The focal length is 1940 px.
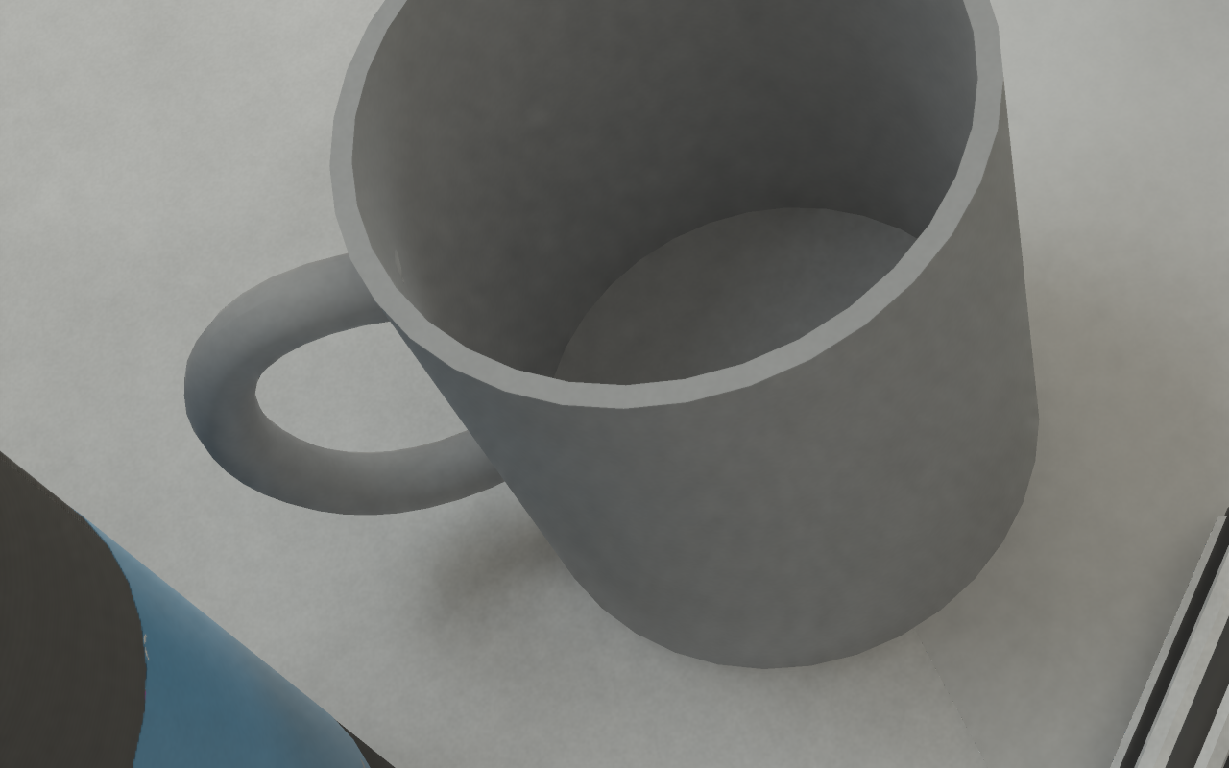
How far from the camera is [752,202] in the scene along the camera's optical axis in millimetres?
336

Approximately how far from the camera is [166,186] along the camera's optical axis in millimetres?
378

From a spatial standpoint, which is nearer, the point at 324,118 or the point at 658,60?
the point at 658,60

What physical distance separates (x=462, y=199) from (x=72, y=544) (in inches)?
4.21

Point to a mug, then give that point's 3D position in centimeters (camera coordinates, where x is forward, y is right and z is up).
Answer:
[678,263], at (33.8, 1.1, 2.1)

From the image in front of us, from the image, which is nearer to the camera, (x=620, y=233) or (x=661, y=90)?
(x=661, y=90)

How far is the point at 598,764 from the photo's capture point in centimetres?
30.6

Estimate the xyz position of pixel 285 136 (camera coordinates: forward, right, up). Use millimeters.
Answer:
(377, -64, 48)

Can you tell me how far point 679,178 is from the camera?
32.6 centimetres

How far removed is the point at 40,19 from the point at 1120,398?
23.6 centimetres

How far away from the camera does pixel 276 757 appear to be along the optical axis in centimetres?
23.1

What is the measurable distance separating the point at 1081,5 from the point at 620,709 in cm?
15.0

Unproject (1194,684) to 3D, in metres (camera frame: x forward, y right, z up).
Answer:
(0.273, 0.082, -0.042)

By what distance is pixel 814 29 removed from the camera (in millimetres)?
287

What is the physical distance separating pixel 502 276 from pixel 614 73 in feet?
0.119

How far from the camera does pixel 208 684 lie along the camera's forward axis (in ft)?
0.711

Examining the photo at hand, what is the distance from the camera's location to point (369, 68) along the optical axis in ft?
0.832
